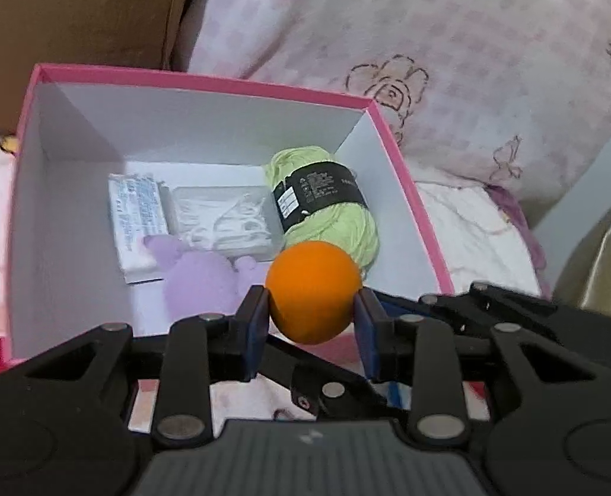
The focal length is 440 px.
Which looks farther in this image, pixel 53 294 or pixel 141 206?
pixel 141 206

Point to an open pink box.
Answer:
(209,76)

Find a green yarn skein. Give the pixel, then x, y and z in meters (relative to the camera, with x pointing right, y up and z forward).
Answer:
(327, 210), at (0.018, 0.030, 0.350)

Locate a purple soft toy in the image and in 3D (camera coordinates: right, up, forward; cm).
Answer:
(197, 275), at (-7.8, -2.1, 31.4)

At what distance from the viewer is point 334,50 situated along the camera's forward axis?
14.61 inches

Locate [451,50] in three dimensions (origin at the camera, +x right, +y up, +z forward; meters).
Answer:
(0.150, 0.198, 0.400)

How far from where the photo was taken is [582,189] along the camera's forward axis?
2.901 feet

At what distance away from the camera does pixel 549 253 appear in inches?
38.23

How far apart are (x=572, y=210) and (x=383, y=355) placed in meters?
1.02

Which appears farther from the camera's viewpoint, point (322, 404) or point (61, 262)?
point (61, 262)

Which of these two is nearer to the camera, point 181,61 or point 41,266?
point 41,266

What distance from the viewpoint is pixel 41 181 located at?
0.31 metres

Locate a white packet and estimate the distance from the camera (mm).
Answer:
[137,221], 329 mm

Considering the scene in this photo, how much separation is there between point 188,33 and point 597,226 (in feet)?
2.95

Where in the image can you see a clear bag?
(226,221)

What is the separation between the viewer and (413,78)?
16.52 inches

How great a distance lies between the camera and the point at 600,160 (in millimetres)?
834

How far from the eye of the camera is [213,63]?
362 mm

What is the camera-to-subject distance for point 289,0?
31.5 cm

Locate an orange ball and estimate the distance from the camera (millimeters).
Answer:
(312,293), 154 millimeters

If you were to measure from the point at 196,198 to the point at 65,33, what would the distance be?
0.558 ft

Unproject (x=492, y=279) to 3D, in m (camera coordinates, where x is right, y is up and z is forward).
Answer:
(0.218, -0.041, 0.486)

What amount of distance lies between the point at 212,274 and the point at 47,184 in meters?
0.17
